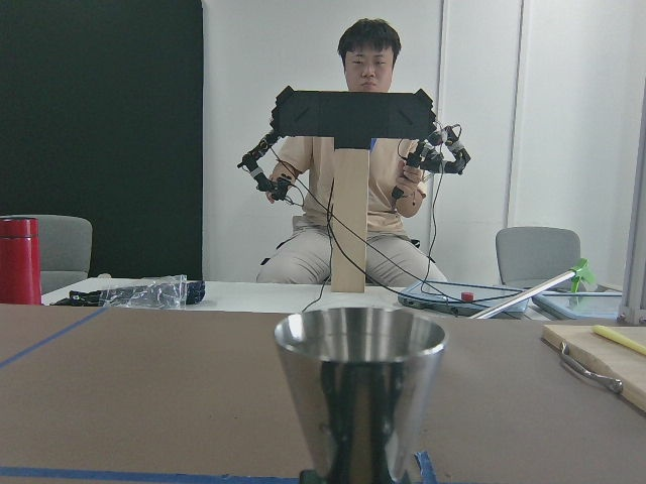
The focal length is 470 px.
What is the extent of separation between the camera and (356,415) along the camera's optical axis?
0.688 ft

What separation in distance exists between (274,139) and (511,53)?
5.848ft

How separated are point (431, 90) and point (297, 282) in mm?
1564

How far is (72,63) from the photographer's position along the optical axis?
91.94 inches

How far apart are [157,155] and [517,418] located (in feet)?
7.648

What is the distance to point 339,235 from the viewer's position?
1283 mm

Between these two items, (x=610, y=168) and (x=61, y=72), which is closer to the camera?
(x=61, y=72)

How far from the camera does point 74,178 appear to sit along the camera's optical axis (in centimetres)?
239.3

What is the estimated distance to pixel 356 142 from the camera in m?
1.263

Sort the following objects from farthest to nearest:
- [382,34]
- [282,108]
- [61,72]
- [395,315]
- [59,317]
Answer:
[61,72] → [382,34] → [282,108] → [59,317] → [395,315]

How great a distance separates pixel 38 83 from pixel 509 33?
2.433 meters

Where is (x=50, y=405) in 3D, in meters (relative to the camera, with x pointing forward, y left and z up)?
(0.398, 0.232, -0.137)

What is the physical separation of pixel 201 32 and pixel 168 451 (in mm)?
2429

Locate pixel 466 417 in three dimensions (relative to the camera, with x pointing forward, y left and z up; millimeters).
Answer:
(398, -121, -147)

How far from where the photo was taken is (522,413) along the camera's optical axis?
0.407 metres

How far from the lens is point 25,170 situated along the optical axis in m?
2.372

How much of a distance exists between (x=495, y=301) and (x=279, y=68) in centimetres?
185.6

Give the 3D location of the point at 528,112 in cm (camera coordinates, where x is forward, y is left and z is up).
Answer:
(253.6, -110.8, 71.6)

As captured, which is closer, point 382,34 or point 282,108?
point 282,108

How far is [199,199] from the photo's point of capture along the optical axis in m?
2.446

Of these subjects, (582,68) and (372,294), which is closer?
(372,294)

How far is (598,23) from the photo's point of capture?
2.500 metres

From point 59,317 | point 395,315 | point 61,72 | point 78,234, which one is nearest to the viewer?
point 395,315
